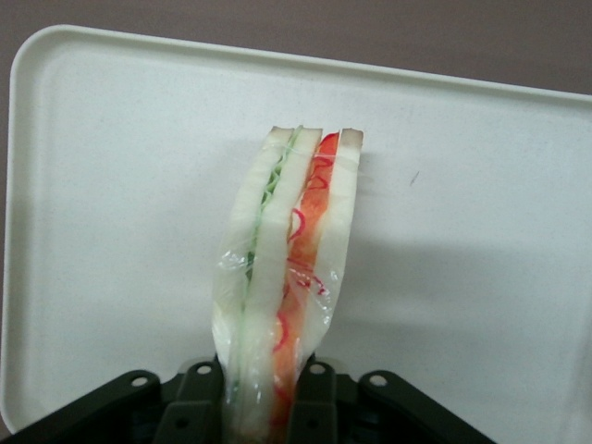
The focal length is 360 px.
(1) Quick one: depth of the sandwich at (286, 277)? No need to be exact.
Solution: around 124 millimetres
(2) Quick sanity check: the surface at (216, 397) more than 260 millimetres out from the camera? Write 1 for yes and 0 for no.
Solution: 0
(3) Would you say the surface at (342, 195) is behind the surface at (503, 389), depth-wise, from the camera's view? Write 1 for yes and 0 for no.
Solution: 0
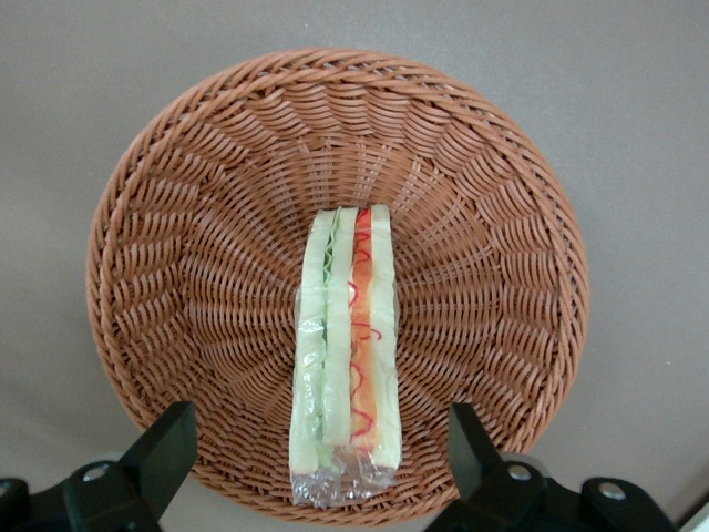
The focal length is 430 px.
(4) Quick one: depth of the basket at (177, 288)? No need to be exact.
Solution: around 299 millimetres
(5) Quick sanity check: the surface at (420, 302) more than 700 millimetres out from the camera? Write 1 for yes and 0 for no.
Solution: 0
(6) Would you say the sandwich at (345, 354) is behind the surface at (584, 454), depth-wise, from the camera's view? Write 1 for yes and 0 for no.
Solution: 0
